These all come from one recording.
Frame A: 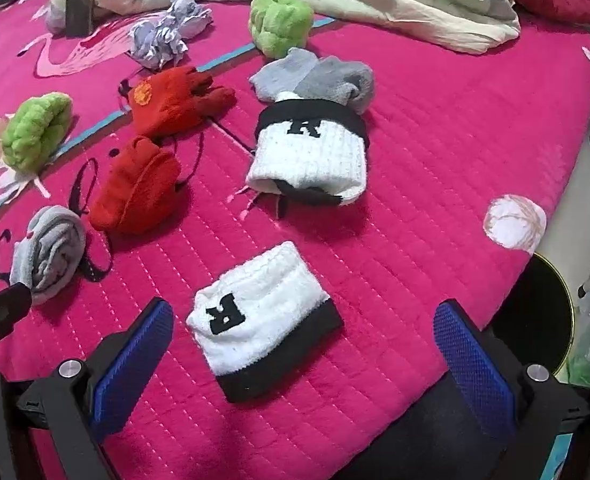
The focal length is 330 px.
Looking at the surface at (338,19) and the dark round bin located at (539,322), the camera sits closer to the surface at (338,19).
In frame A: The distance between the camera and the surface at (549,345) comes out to 433 mm.
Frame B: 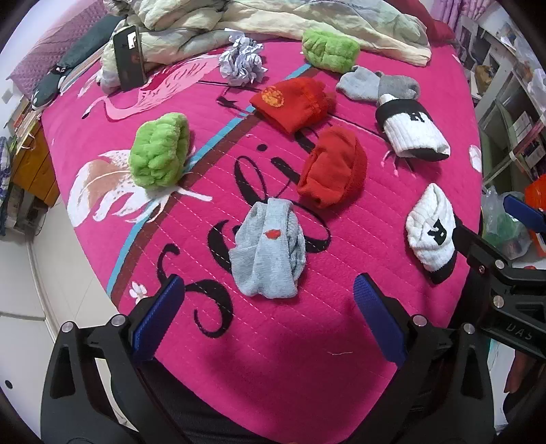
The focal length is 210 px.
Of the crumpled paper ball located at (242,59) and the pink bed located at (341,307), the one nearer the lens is the pink bed.
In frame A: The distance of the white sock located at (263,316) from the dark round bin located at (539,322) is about 600 mm.
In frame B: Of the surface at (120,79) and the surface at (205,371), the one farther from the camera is the surface at (120,79).
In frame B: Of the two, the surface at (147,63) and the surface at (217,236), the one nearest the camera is the surface at (217,236).
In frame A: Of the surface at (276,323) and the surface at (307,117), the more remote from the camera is the surface at (307,117).
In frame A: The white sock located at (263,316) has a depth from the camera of 162 mm.
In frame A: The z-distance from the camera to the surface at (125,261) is 201 mm.
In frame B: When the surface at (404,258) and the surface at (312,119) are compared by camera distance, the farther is the surface at (312,119).
